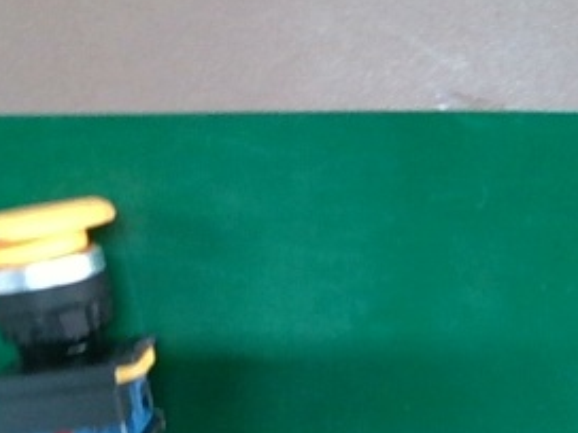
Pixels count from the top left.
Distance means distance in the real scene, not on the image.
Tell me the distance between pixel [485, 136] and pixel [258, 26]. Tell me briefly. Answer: Roughly 0.107 m in a straight line.
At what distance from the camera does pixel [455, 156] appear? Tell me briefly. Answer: About 0.211 m from the camera.
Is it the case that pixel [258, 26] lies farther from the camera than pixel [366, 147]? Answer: yes
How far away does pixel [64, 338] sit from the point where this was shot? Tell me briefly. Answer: I'd estimate 0.203 m.
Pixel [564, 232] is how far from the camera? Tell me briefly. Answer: Maybe 0.208 m.
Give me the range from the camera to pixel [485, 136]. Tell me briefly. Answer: 0.210 m, roughly.
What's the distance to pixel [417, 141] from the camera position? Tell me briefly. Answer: I'd say 0.211 m.
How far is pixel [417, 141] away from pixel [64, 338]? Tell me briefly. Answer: Estimated: 0.101 m.
